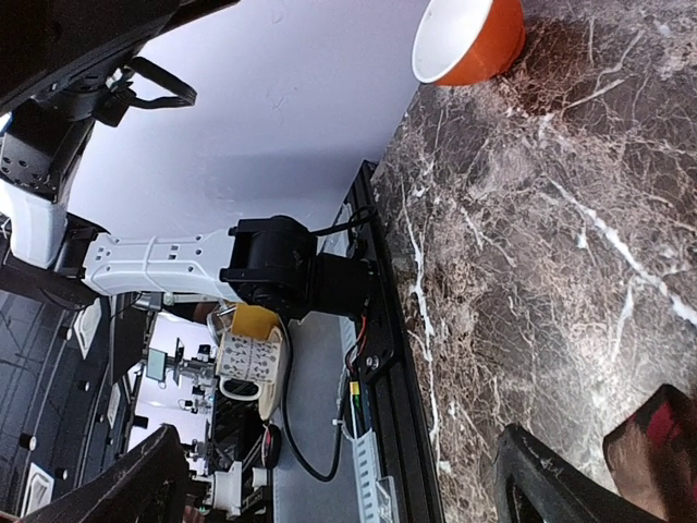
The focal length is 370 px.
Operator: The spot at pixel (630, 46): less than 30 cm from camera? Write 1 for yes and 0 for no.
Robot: 1
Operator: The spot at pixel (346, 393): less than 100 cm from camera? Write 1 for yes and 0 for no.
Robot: 1
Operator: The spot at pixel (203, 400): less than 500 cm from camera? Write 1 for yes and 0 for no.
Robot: 1
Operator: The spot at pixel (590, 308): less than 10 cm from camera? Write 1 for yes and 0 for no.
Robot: 0
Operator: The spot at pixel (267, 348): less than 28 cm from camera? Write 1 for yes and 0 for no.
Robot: 0
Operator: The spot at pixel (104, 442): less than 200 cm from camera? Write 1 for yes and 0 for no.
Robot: 0
